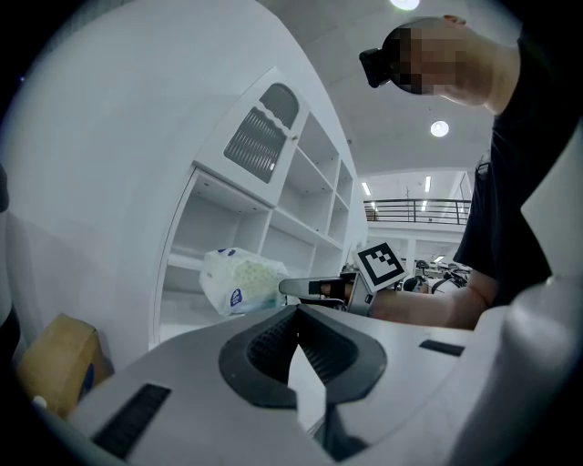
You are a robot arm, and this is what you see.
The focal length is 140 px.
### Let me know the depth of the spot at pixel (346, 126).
Roughly 374.2 cm from the viewpoint.

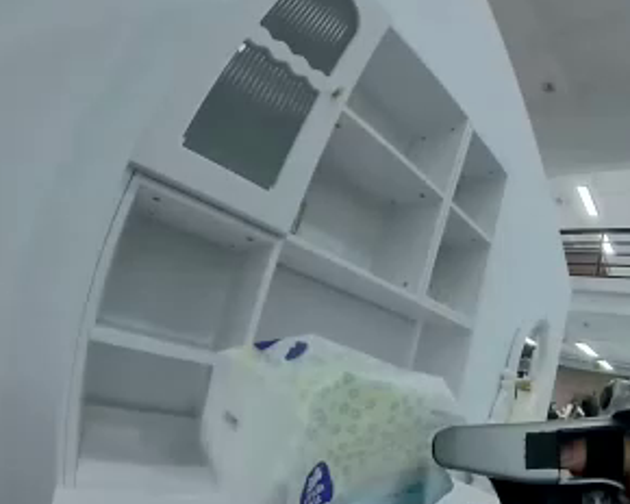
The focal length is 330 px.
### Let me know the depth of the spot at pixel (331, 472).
Roughly 12.9 cm from the viewpoint.

